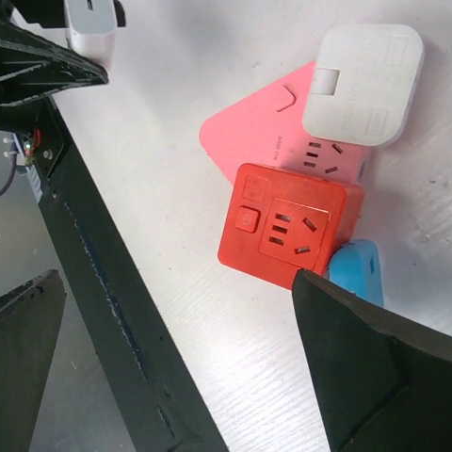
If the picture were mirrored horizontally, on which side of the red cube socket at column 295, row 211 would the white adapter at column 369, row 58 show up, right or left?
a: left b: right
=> a
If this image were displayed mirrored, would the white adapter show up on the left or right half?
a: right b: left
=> b
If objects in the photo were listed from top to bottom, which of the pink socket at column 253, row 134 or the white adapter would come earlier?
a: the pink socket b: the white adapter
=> b
